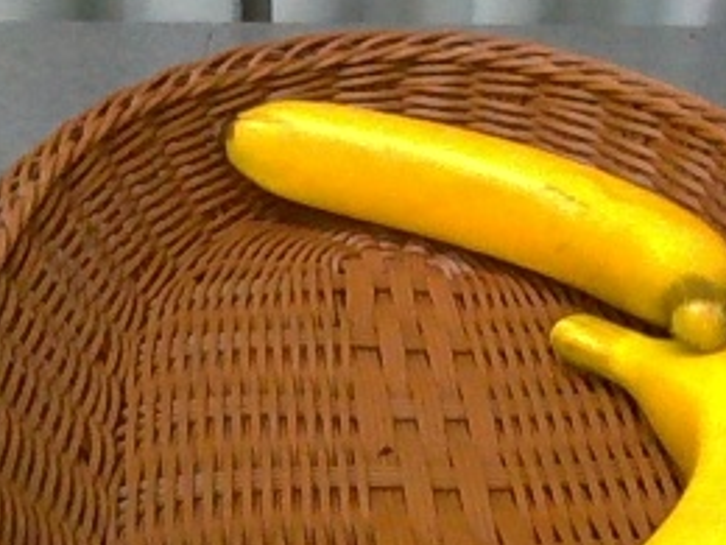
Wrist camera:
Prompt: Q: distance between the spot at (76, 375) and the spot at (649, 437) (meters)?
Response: 0.165 m

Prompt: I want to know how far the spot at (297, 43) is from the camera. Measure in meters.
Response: 0.422 m

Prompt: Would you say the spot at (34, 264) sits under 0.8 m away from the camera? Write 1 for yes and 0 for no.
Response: 1

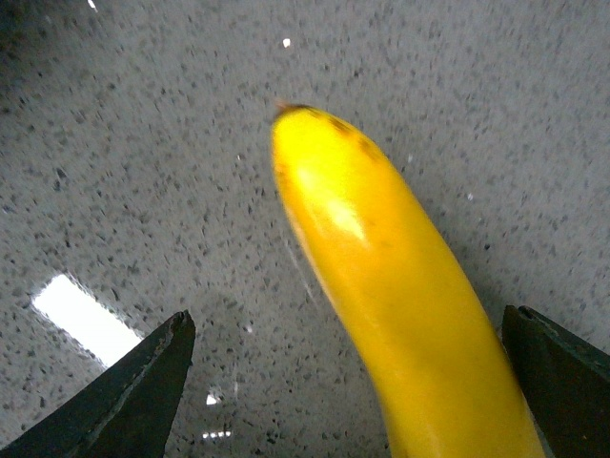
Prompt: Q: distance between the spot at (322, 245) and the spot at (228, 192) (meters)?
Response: 0.052 m

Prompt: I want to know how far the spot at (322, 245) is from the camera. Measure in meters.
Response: 0.096 m

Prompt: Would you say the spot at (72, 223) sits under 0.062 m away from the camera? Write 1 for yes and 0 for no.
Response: 0

